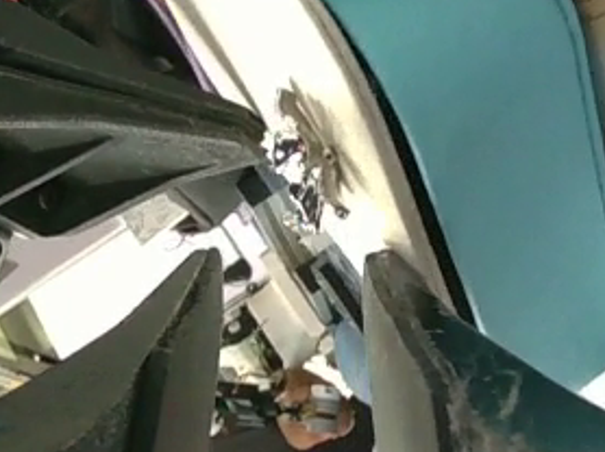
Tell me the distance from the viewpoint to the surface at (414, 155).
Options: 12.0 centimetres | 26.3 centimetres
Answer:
12.0 centimetres
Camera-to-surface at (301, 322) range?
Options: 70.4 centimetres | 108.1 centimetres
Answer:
108.1 centimetres
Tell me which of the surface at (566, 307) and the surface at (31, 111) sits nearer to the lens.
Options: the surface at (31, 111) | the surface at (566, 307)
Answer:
the surface at (566, 307)
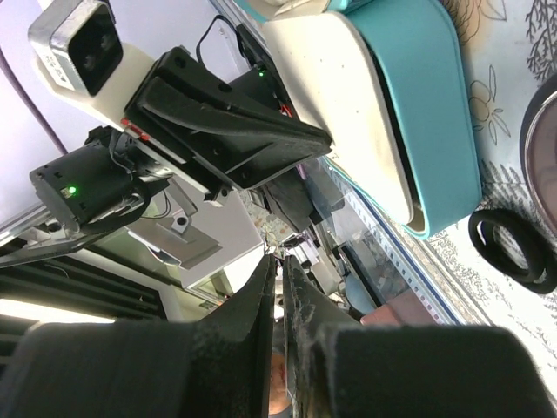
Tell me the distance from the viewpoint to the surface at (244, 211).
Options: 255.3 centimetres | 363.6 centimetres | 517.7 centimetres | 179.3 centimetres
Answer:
255.3 centimetres
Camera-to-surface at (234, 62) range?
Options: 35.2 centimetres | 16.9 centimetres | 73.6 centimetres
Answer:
73.6 centimetres
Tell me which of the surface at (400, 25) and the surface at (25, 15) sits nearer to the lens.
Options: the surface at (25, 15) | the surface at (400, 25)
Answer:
the surface at (400, 25)
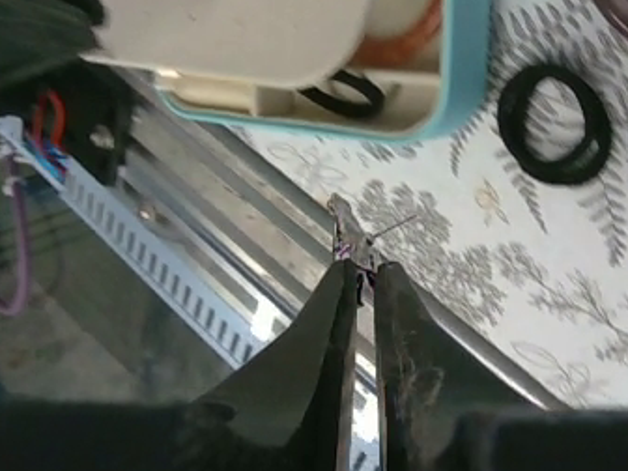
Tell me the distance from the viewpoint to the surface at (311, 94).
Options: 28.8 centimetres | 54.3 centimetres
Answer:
28.8 centimetres
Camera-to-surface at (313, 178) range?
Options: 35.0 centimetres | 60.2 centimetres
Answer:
35.0 centimetres
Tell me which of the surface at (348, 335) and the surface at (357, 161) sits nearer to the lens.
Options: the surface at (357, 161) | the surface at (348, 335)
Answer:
the surface at (348, 335)
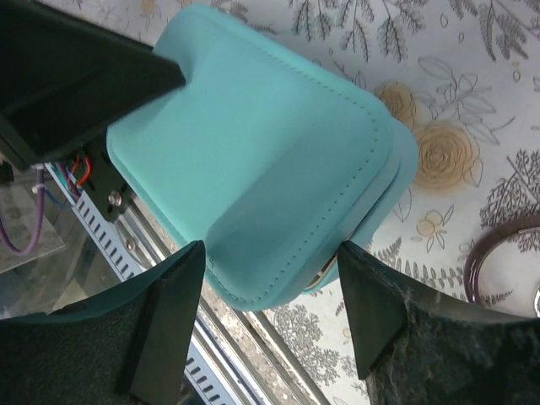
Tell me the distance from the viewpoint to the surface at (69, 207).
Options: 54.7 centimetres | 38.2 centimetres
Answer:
38.2 centimetres
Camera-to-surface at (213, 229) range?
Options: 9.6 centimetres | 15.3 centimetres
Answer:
15.3 centimetres
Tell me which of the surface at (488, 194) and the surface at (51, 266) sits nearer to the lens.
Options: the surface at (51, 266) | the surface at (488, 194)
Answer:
the surface at (488, 194)
